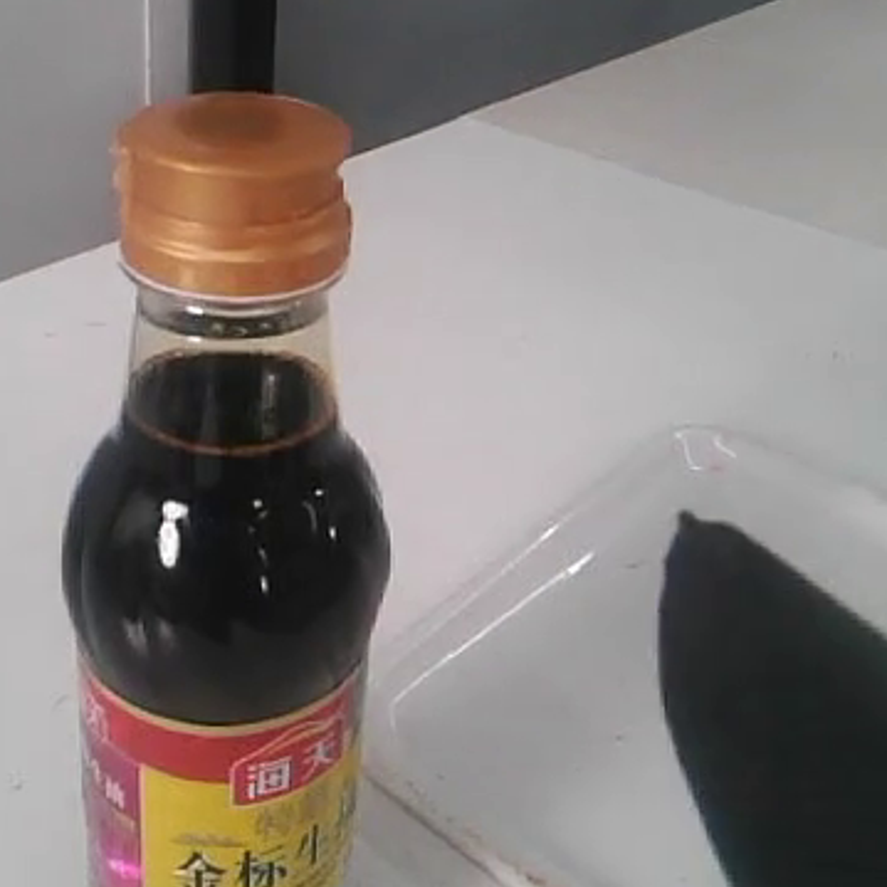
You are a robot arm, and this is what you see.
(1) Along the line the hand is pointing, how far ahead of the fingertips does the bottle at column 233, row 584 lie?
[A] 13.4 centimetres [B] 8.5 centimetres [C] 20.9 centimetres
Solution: [B]
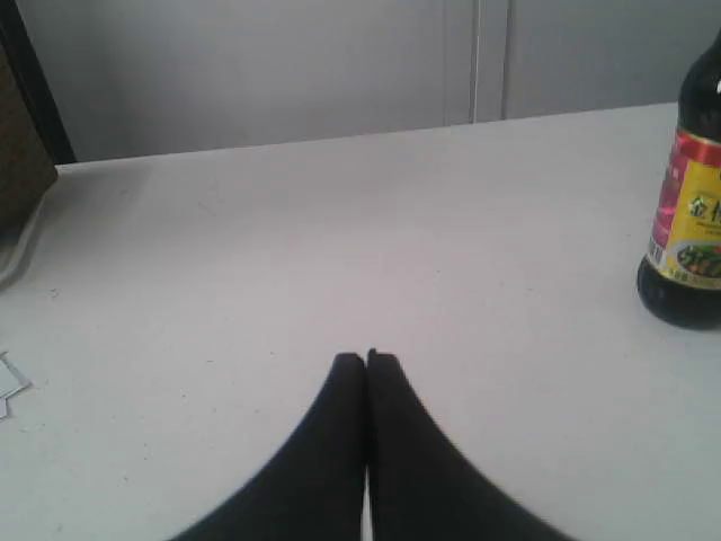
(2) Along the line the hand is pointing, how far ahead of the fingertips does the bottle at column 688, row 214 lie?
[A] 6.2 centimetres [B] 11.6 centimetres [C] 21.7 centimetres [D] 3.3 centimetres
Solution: [C]
